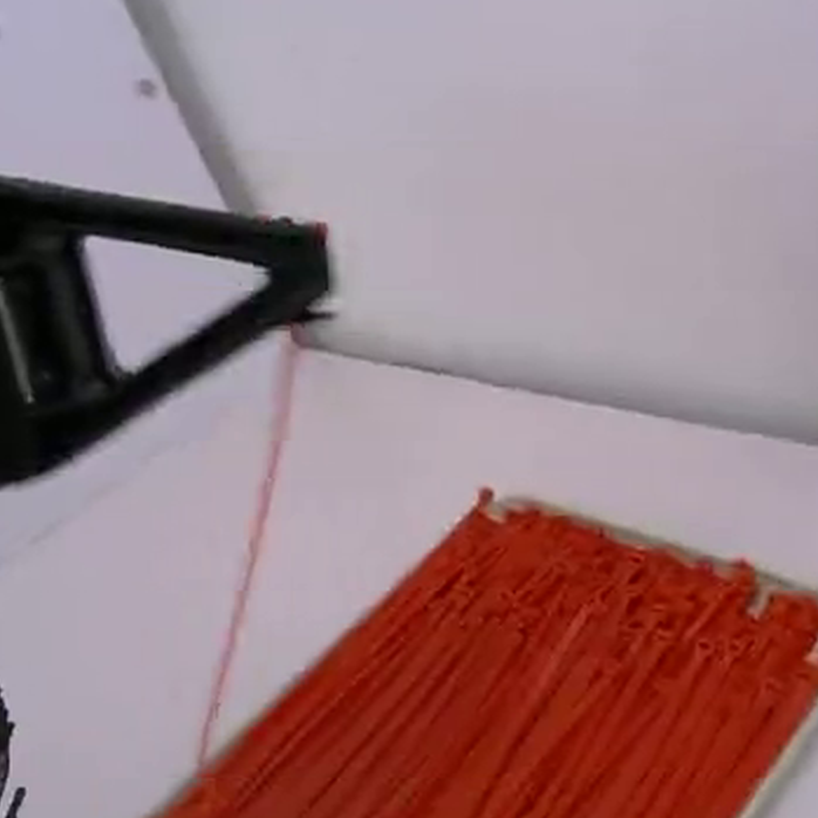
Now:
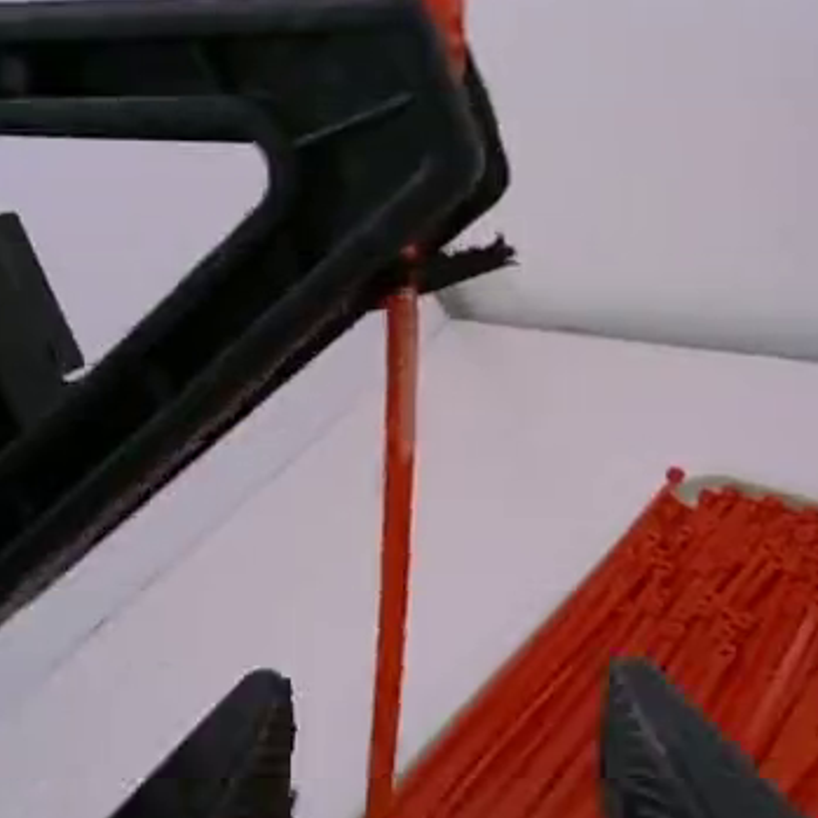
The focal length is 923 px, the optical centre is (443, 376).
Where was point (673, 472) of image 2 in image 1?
[485, 492]
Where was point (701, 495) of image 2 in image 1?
[507, 513]
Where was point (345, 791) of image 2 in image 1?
[173, 762]
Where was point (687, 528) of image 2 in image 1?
[493, 540]
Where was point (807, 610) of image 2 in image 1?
[581, 606]
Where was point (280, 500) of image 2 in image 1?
[120, 505]
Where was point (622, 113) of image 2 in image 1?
[465, 180]
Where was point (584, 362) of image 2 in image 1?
[417, 394]
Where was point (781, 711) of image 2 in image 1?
[552, 685]
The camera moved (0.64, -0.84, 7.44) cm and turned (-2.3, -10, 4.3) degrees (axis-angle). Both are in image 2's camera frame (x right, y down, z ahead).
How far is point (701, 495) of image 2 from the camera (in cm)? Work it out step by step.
Match in image 1: (507, 513)
Lens distortion: small
Without the rotation = (507, 513) rotated by (2.3, 10, -4.3) degrees = (681, 467)
Disparity in y = 467 − 495 = -28 px
Pixels from centre = 467 − 376 = 91 px
Depth = (focal length × move down − pixels from centre × move ahead) ÷ disparity = (923 × (-0.84) − 91 × 7.44) ÷ (-28) = (-775.32 − 677.04) ÷ (-28) = -1452.36 ÷ (-28) = 51.9 cm
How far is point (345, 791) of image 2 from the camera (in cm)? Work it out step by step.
Match in image 1: (173, 762)
Lens distortion: small
Without the rotation = (173, 762) rotated by (2.3, 10, -4.3) degrees = (370, 720)
Disparity in y = 720 − 791 = -71 px
Pixels from centre = 720 − 376 = 344 px
Depth = (focal length × move down − pixels from centre × move ahead) ÷ disparity = (923 × (-0.84) − 344 × 7.44) ÷ (-71) = (-775.32 − 2559.36) ÷ (-71) = -3334.68 ÷ (-71) = 47.0 cm
